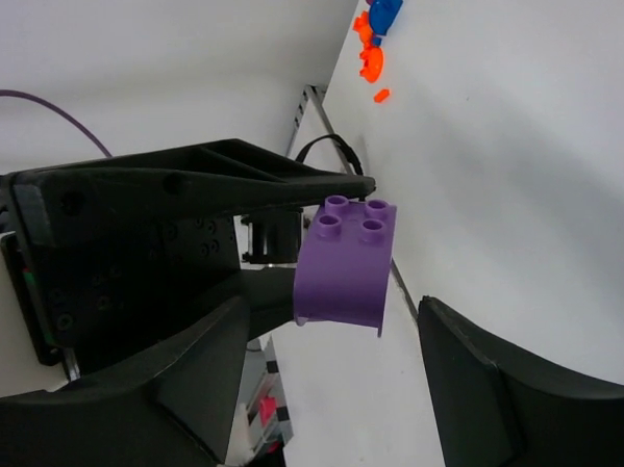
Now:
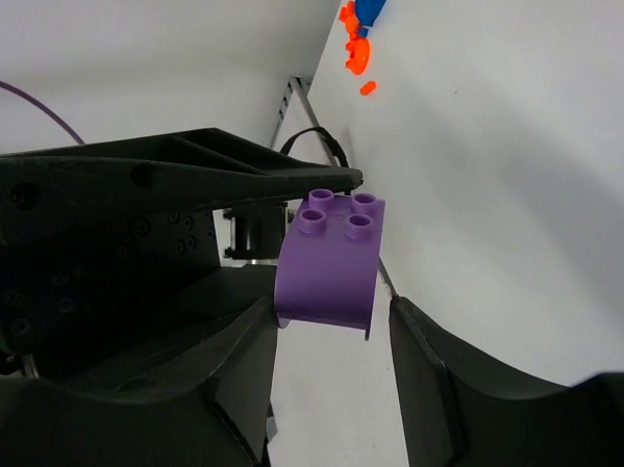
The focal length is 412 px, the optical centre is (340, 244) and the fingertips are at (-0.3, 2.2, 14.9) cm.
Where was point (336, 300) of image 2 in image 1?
[351, 295]
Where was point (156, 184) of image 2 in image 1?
[185, 192]
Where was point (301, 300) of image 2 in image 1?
[318, 299]
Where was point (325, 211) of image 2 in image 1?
[340, 216]
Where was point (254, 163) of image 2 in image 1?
[274, 172]
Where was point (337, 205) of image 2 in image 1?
[351, 210]
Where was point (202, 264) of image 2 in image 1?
[223, 267]
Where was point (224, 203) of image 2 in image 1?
[247, 209]
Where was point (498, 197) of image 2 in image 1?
[509, 201]
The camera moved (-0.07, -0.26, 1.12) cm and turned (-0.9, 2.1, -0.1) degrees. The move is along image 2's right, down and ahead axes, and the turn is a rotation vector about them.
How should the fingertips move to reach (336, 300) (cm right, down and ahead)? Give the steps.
Same point in image 1: (351, 295)
Lens distortion: small
Corrected for the turn = (351, 295) rotated by (0.9, -2.1, 0.1) degrees = (336, 288)
Parallax in y = 288 - 300 = -12 px
Pixels from centre = 288 - 244 = 44 px
Depth = (focal length * move down - pixels from centre * move ahead) / parallax = (412 * (-0.26) - 44 * 1.12) / (-12) = (-107.12 - 49.28) / (-12) = -156.4 / (-12) = 13.0 cm
Right of the camera = (x - centre x) * depth / focal length = (336 - 340) * 13.0 / 412 = -0.1 cm
Down from the camera = (y - centre y) * depth / focal length = (300 - 244) * 13.0 / 412 = 1.8 cm
From the fingertips = (right, down, depth) - fingertips = (-0.1, 1.8, 13.0) - (-0.3, 2.2, 14.9) = (0.2, -0.4, -1.9) cm
Between the fingers? maybe
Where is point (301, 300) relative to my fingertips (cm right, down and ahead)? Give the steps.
Same point in image 1: (318, 299)
Lens distortion: small
Corrected for the turn = (318, 299) rotated by (0.9, -2.1, 0.1) degrees = (303, 293)
Parallax in y = 293 - 300 = -7 px, too small to triangulate
Depth by eye: about 12.9 cm
Right of the camera = (x - centre x) * depth / focal length = (301 - 340) * 12.9 / 412 = -1.2 cm
Down from the camera = (y - centre y) * depth / focal length = (300 - 244) * 12.9 / 412 = 1.8 cm
From the fingertips = (right, down, depth) - fingertips = (-1.2, 1.8, 12.9) - (-0.3, 2.2, 14.9) = (-0.9, -0.4, -2.0) cm
Between the fingers? maybe
